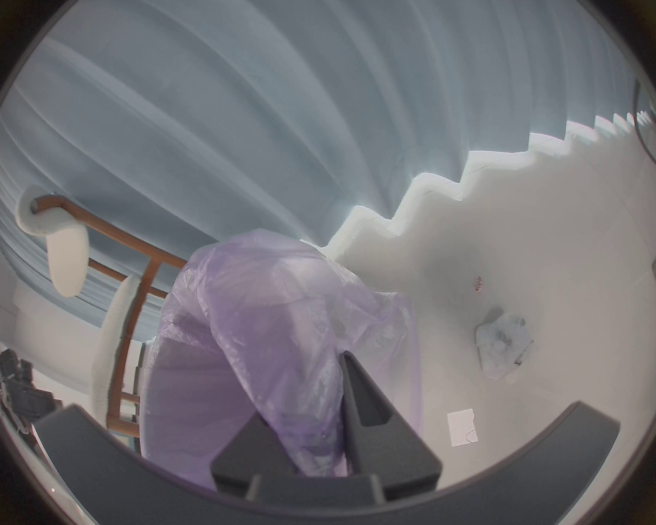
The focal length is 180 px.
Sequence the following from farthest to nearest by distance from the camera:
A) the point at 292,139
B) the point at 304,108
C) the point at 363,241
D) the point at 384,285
1. the point at 363,241
2. the point at 384,285
3. the point at 292,139
4. the point at 304,108

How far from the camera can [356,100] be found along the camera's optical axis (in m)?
0.259

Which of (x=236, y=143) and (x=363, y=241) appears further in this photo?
(x=363, y=241)

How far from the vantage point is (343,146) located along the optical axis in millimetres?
317

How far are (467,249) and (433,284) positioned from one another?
0.109 metres

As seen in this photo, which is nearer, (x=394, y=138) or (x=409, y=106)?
(x=409, y=106)

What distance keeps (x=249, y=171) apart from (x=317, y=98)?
189 millimetres

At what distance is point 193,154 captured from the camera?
326 millimetres

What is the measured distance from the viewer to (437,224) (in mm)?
400

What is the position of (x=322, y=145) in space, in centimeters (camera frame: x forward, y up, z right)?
(34.8, 25.0, -1.2)

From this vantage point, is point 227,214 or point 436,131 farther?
point 227,214

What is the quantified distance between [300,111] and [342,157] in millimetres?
125

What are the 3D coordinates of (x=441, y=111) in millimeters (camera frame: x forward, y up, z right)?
(258, 296, 224)

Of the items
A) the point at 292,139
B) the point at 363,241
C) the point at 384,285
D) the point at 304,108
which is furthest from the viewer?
the point at 363,241

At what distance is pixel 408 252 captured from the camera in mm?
416

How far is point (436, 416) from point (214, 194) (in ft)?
2.202

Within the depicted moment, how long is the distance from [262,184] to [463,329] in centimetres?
49.4

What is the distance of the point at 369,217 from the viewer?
0.538m

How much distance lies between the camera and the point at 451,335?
0.943ft

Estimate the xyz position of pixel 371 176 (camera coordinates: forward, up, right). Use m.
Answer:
(0.350, 0.177, 0.089)

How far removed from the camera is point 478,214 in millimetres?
342

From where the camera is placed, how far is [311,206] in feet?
1.471

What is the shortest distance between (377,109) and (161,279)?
0.866 m
